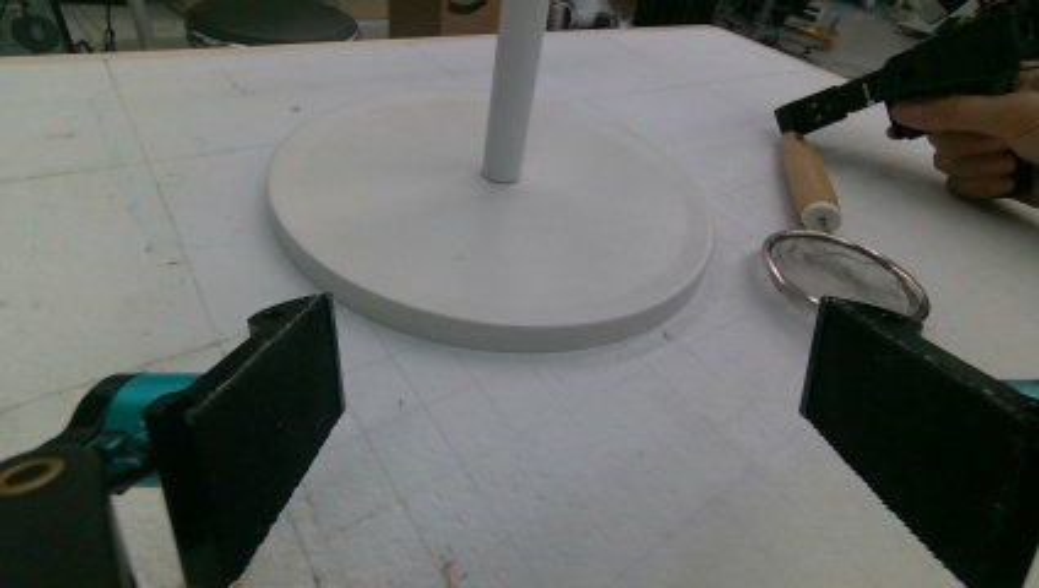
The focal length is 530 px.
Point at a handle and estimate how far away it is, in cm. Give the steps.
Location: (812, 194)
Endpoints: (790, 189), (826, 174)
Size in pixels = √((826 − 790)² + (189 − 174)²) = 39 px
Physical size ≈ 2.2 cm
Depth = focal length × physical size ÷ size in pixels = 530 × 2.2 ÷ 39 = 29.9 cm
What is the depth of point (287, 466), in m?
0.08
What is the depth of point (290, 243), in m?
0.21
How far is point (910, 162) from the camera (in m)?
0.39
